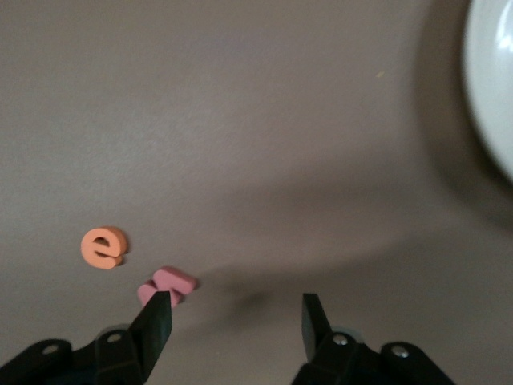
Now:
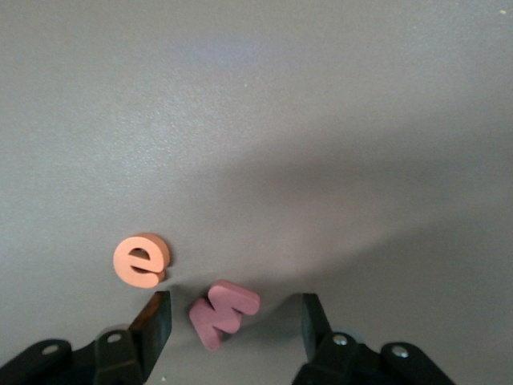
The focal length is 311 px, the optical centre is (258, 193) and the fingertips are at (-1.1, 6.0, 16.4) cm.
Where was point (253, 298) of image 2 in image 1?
[188, 280]
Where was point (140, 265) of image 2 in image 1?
[102, 251]
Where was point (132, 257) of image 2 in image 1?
[96, 244]
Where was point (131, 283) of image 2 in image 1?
[93, 265]
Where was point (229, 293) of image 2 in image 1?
[170, 276]
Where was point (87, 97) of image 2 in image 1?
[69, 119]
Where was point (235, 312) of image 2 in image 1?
[173, 291]
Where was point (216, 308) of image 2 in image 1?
[158, 287]
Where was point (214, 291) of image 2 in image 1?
[158, 274]
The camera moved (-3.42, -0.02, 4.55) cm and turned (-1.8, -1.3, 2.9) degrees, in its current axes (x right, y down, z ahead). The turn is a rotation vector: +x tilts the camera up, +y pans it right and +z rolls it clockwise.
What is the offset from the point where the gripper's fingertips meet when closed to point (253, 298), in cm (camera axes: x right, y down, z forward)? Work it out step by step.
Same point in image 1: (188, 280)
Lens distortion: small
Corrected for the turn = (188, 280) rotated by (1.8, 1.3, -2.9) degrees = (200, 272)
Parallax in x = 200 - 253 = -53 px
Pixels from centre = 200 - 258 = -58 px
Depth = (focal length * move right - pixels from centre * move ahead) / parallax = (311 * (-3.42) - (-58) * 4.55) / (-53) = (-1063.62 - (-263.9)) / (-53) = -799.72 / (-53) = 15.1 cm
Right of the camera = (x - centre x) * depth / focal length = (253 - 258) * 15.1 / 311 = -0.2 cm
Down from the camera = (y - centre y) * depth / focal length = (298 - 193) * 15.1 / 311 = 5.1 cm
Offset = (right, down, depth) - fingertips = (-0.2, 5.1, 15.1) - (-1.1, 6.0, 16.4) = (0.9, -0.9, -1.3) cm
Between the fingers? maybe
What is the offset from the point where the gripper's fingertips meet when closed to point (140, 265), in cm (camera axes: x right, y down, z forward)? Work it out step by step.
Same point in image 1: (102, 251)
Lens distortion: small
Corrected for the turn = (102, 251) rotated by (1.8, 1.3, -2.9) degrees = (114, 248)
Parallax in x = 114 - 140 = -26 px
Pixels from centre = 114 - 258 = -144 px
Depth = (focal length * move right - pixels from centre * move ahead) / parallax = (311 * (-3.42) - (-144) * 4.55) / (-26) = (-1063.62 - (-655.2)) / (-26) = -408.42 / (-26) = 15.7 cm
Right of the camera = (x - centre x) * depth / focal length = (140 - 258) * 15.7 / 311 = -6.0 cm
Down from the camera = (y - centre y) * depth / focal length = (265 - 193) * 15.7 / 311 = 3.6 cm
Offset = (right, down, depth) - fingertips = (-6.0, 3.6, 15.7) - (-1.1, 6.0, 16.4) = (-4.9, -2.4, -0.7) cm
Between the fingers? no
